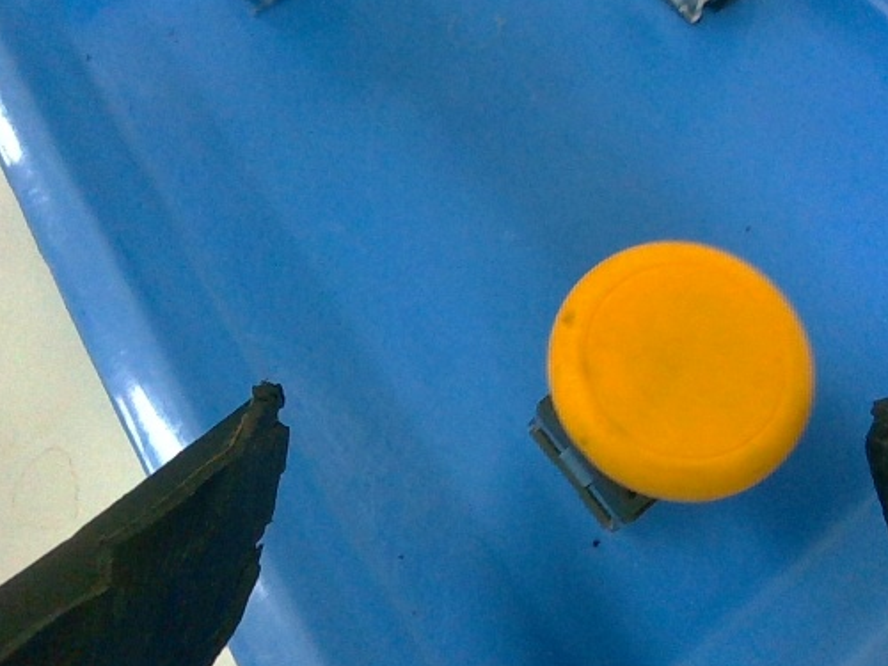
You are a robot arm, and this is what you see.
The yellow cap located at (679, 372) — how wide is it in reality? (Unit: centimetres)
approximately 3.8 cm
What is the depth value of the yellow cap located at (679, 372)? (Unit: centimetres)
approximately 9.9 cm
